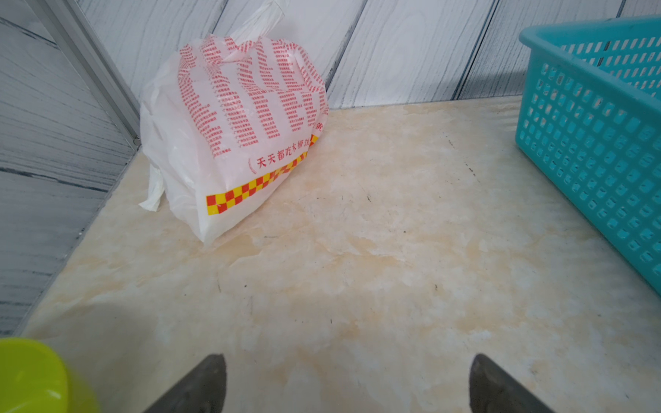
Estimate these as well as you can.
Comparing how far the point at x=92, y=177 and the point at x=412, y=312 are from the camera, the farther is the point at x=92, y=177.
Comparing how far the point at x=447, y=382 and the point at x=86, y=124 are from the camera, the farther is the point at x=86, y=124.
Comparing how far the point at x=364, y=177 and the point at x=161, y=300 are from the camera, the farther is the point at x=364, y=177.
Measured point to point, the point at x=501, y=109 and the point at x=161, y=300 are 45 cm apart.
